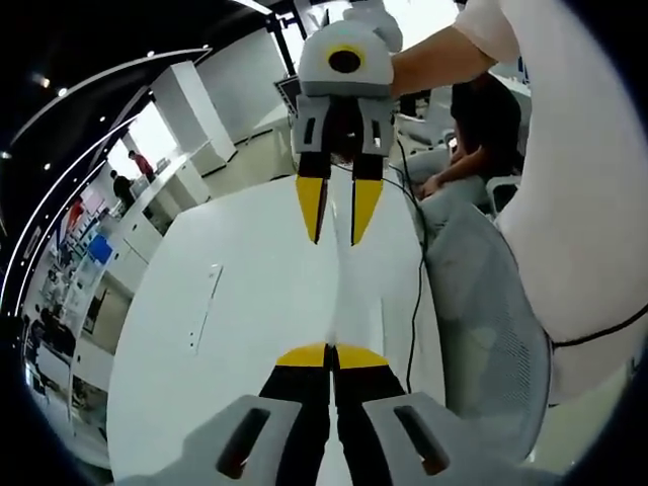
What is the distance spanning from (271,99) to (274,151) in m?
1.552

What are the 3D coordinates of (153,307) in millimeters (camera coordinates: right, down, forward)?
(-676, 249, 590)

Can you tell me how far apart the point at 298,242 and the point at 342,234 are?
0.415 feet

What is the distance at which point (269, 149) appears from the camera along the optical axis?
11.277 ft

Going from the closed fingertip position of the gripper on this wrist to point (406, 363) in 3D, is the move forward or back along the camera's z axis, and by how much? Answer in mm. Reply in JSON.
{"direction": "forward", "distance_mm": 190}

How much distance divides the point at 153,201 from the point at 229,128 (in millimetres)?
2634

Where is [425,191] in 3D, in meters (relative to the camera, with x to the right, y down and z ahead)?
(0.458, -0.239, 0.919)

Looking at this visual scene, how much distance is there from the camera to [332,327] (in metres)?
0.404

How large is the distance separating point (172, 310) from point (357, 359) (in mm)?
733

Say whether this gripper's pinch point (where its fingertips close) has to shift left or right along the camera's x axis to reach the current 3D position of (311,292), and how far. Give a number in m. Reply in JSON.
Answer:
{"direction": "left", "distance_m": 0.037}

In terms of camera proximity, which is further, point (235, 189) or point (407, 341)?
point (235, 189)

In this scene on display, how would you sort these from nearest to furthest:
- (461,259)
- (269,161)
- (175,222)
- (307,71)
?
(307,71) < (461,259) < (175,222) < (269,161)

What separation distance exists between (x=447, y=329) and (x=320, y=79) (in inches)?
16.45

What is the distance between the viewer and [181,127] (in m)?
3.004

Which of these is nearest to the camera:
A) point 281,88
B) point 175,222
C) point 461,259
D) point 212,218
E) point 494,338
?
point 494,338

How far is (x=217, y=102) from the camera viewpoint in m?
3.561

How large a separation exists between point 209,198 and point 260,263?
2918mm

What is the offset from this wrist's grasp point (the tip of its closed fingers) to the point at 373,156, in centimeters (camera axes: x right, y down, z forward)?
(3.7, -11.7, 2.8)

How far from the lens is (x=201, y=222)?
86.2 cm

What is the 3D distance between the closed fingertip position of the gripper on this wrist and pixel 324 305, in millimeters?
329

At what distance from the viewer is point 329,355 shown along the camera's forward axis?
0.320ft

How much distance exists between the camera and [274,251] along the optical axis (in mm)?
592

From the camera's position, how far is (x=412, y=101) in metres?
2.748

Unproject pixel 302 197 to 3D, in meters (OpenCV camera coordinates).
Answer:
(-0.020, -0.034, 0.158)

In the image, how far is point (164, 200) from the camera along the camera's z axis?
8.188 feet

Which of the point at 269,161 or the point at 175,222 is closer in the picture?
the point at 175,222

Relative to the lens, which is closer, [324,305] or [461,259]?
[461,259]
